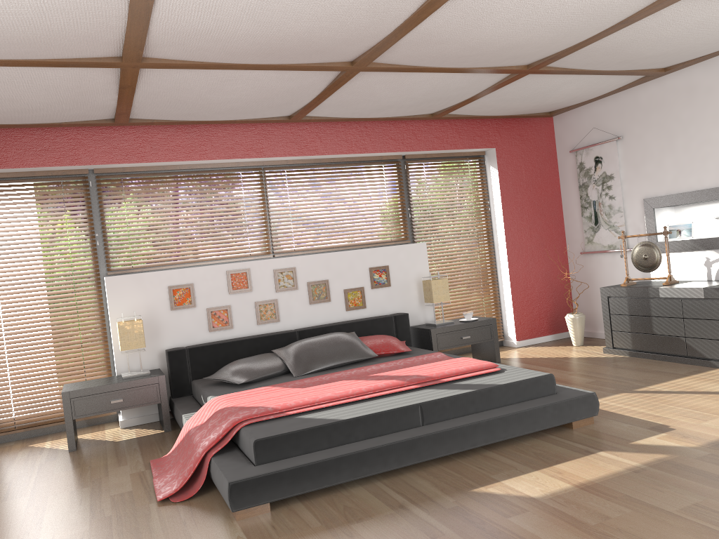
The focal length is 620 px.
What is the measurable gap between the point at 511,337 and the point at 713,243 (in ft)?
7.09

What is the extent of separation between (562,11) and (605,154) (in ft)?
10.1

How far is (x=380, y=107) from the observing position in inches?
200

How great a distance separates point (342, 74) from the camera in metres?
4.19

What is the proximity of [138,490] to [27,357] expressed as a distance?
213 centimetres

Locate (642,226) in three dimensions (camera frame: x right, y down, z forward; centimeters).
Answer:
(267, -41, 587)

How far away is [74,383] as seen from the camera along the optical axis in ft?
15.4

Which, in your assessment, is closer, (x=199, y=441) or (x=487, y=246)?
(x=199, y=441)

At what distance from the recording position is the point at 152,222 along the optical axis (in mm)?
5321

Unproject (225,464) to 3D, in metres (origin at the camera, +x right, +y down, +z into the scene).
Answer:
(-0.66, 0.97, 3.09)

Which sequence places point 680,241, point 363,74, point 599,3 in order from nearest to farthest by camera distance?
point 599,3 < point 363,74 < point 680,241

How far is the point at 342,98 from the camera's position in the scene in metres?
4.77

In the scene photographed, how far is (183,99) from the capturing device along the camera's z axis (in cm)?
424

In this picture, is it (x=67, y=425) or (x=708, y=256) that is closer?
(x=67, y=425)

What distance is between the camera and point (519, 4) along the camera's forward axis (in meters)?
3.24

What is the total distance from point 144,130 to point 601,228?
4.45m

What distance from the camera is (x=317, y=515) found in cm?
280

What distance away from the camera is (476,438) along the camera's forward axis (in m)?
3.32

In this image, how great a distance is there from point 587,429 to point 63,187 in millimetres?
4297

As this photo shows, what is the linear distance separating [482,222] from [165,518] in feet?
15.3

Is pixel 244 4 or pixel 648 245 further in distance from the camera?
pixel 648 245

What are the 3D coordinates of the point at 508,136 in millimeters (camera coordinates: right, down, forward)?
(1565, -1402, 6563)

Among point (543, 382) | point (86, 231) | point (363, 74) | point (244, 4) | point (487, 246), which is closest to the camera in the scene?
point (244, 4)
